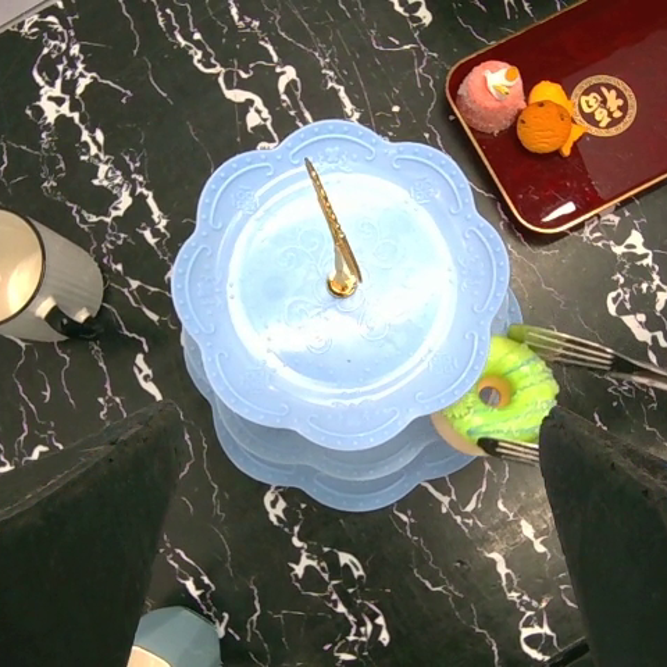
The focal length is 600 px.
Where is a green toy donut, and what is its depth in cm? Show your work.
Pixel: (499, 410)
Edge pixels: (466, 451), (539, 357)
Size in pixels = sqrt((539 - 466)^2 + (451 - 357)^2) = 119 px
Real size ≈ 6.4 cm
Depth = focal length * real size / size in pixels = 600 * 6.4 / 119 = 32.3 cm
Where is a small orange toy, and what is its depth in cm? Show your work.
Pixel: (549, 131)
Edge pixels: (521, 112), (571, 145)
Size in pixels = sqrt((571 - 521)^2 + (145 - 112)^2) = 60 px
Real size ≈ 4.9 cm
Depth = focal length * real size / size in pixels = 600 * 4.9 / 60 = 49.0 cm
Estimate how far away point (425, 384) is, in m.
0.274
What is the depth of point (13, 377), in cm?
50.4
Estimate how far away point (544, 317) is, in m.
0.490
